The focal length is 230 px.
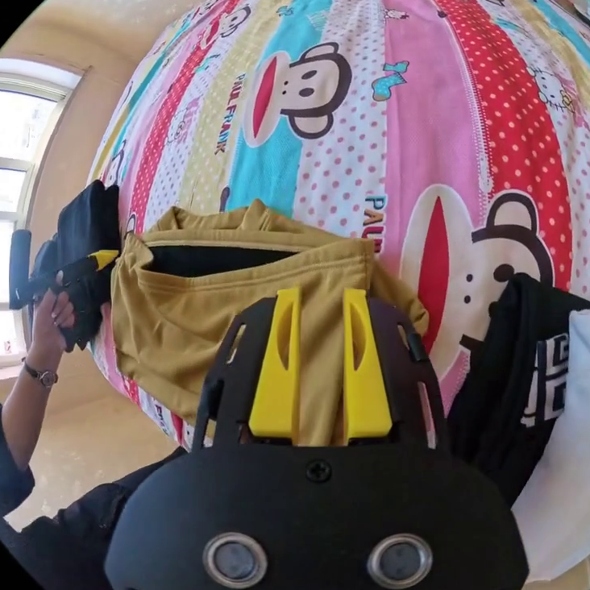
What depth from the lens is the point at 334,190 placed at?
0.741ft

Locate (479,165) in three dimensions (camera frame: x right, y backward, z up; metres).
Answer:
(0.175, -0.150, 0.127)

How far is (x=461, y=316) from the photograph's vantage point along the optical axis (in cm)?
16.8

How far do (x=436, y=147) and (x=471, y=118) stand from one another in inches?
2.46

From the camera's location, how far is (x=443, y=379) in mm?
173

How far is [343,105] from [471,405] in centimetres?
35.3

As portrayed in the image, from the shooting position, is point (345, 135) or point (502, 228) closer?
point (502, 228)

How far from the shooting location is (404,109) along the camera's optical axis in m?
0.181

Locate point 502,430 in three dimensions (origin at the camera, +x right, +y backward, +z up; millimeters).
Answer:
(175, -121, -118)

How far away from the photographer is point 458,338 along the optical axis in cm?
16.9

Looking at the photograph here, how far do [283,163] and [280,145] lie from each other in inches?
1.11

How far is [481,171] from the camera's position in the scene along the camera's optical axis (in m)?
0.150

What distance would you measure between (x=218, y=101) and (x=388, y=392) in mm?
466

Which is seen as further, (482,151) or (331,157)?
(331,157)

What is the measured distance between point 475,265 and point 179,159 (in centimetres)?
46.4

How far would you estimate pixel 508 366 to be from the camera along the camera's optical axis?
5.07 inches

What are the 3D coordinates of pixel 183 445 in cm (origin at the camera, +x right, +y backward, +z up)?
(-21.0, -33.6, -27.0)

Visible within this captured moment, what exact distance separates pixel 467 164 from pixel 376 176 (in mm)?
95

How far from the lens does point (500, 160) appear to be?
5.42 inches

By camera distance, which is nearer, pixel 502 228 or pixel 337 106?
pixel 502 228

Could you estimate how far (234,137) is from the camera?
28.3 cm
